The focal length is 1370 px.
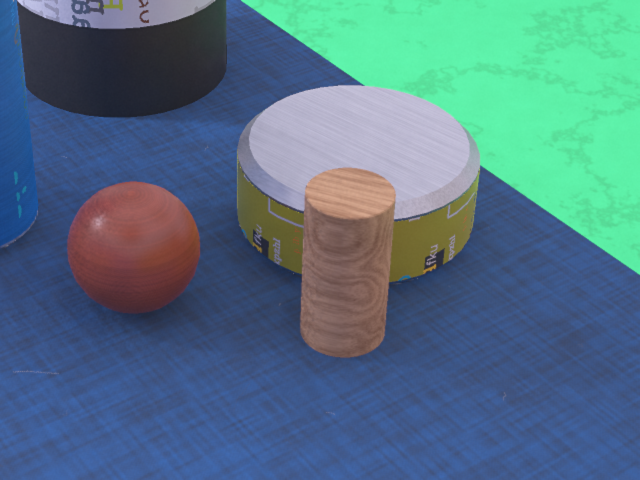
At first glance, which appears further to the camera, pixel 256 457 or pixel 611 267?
pixel 611 267

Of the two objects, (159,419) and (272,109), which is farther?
(272,109)

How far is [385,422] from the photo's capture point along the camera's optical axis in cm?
41.5

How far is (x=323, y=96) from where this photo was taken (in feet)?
1.644

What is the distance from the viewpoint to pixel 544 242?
1.616 ft

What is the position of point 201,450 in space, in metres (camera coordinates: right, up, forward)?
(-0.035, -0.062, 0.403)

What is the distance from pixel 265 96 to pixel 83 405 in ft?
0.637

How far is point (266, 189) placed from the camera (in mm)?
457

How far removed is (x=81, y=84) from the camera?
544mm

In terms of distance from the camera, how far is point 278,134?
0.479 metres

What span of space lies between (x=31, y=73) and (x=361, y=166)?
0.166m

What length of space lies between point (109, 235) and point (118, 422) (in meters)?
0.058

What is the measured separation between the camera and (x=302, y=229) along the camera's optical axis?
17.85 inches

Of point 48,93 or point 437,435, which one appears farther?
point 48,93

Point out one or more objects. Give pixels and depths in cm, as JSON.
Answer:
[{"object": "ball", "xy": [133, 247], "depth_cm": 42.5}]

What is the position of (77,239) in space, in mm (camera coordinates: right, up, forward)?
(-76, 0, 432)

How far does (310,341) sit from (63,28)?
175 millimetres

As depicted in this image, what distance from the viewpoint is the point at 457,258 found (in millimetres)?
483
